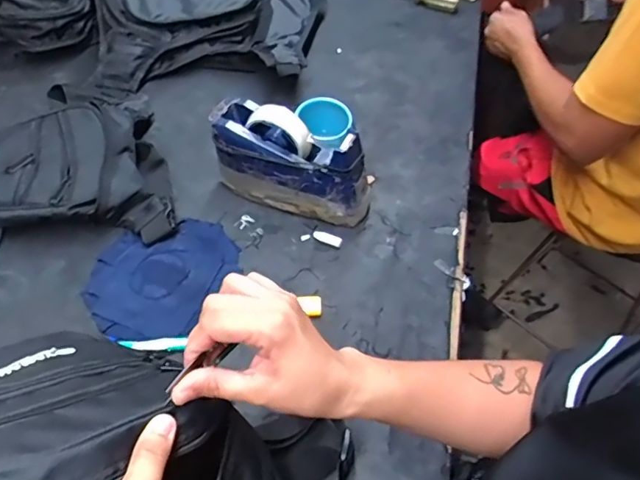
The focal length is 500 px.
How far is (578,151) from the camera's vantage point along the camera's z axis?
79.3 cm

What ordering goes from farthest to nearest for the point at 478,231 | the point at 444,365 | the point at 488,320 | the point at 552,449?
the point at 478,231
the point at 488,320
the point at 444,365
the point at 552,449

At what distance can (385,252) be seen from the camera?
626mm

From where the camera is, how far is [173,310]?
575 millimetres

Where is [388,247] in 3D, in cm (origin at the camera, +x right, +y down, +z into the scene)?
(8.7, 0.9, 63.0)

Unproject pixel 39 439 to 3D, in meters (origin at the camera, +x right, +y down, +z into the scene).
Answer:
(-0.155, 0.110, 0.277)

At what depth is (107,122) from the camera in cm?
68.8

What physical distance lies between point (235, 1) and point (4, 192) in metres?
0.471

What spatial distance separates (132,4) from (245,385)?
0.738 m

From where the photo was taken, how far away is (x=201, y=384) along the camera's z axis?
0.315 meters

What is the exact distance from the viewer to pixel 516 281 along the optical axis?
5.093 feet

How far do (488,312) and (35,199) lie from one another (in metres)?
1.161

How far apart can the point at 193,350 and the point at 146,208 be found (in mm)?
371

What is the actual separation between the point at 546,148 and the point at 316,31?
472mm

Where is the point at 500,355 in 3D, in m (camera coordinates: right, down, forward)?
(0.514, 0.328, 1.405)

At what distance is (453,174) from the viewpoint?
0.699 m

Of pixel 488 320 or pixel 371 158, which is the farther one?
pixel 488 320

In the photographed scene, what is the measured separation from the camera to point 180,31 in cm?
84.4

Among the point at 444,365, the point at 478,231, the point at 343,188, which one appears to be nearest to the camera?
the point at 444,365

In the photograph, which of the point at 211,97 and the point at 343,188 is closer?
the point at 343,188

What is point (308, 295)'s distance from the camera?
0.572 metres

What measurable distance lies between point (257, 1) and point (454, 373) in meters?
0.749

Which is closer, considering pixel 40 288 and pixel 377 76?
pixel 40 288
